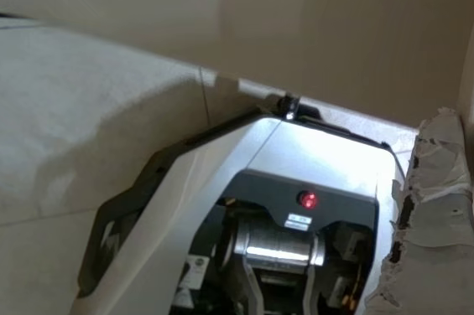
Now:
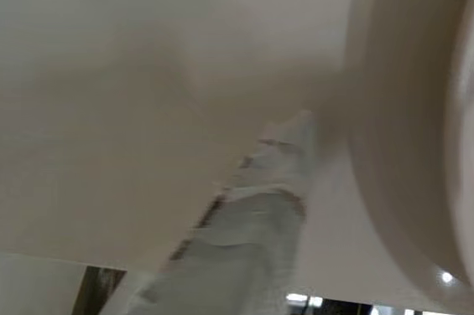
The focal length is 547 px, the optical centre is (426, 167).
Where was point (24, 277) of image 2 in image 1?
[30, 245]
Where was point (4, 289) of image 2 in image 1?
[11, 257]
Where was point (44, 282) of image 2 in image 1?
[50, 250]
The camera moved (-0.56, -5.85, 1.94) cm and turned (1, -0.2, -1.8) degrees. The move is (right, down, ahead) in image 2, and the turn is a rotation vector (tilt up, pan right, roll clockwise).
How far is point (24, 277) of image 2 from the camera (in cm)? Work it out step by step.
Match in image 1: (30, 245)
Lens distortion: too large to triangulate
Estimated depth: about 92.9 cm
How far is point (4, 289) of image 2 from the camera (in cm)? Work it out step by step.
Match in image 1: (11, 257)
Lens distortion: too large to triangulate
Estimated depth: about 92.3 cm
